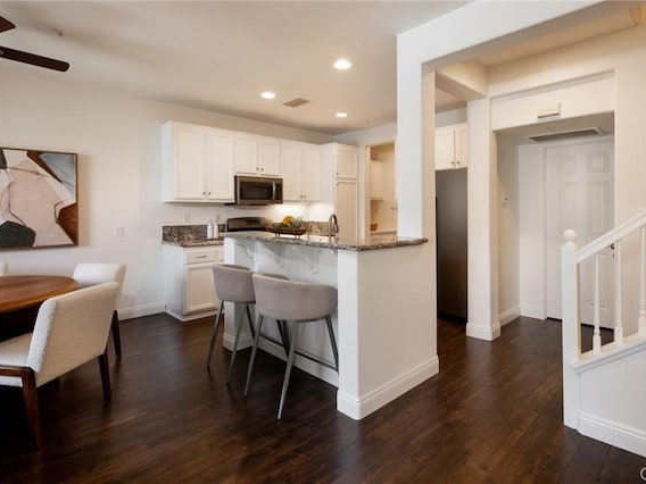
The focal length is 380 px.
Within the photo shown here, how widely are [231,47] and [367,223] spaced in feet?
12.6

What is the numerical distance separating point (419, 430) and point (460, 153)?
3.12 metres

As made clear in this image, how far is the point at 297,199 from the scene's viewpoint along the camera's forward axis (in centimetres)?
580

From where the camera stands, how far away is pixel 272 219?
19.2ft

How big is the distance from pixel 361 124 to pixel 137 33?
350cm

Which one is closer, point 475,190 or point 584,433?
point 584,433

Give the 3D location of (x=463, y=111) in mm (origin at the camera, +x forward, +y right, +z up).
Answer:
(4869, 1813, 1677)

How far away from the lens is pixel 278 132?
230 inches

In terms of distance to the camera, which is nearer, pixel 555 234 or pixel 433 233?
pixel 433 233

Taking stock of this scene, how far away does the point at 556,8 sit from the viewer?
2.06 metres

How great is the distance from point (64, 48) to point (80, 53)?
125 millimetres

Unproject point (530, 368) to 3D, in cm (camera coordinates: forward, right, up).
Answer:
(295, 163, -100)

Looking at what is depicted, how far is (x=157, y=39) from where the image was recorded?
297 cm

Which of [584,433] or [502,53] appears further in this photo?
[502,53]

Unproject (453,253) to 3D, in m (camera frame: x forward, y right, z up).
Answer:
(4.23, 1.46, -0.13)

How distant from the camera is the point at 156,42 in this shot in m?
3.03

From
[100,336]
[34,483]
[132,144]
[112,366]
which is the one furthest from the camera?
[132,144]

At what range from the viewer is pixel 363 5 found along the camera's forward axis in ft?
8.06

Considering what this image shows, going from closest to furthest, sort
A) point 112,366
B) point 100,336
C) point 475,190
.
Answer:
point 100,336, point 112,366, point 475,190

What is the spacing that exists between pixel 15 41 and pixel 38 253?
1.94 metres

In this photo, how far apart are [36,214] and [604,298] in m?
5.83

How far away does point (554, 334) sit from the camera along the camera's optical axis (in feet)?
12.3

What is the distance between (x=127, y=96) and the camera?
14.4 feet
